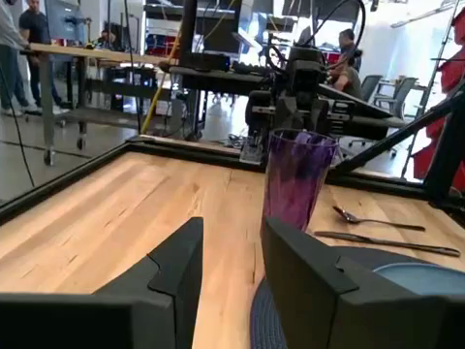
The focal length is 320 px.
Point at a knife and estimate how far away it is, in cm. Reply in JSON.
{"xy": [346, 237], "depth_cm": 50.0}
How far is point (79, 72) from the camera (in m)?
3.160
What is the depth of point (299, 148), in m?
0.389
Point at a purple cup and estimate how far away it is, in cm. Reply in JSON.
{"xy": [301, 154], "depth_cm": 39.1}
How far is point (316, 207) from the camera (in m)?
0.602
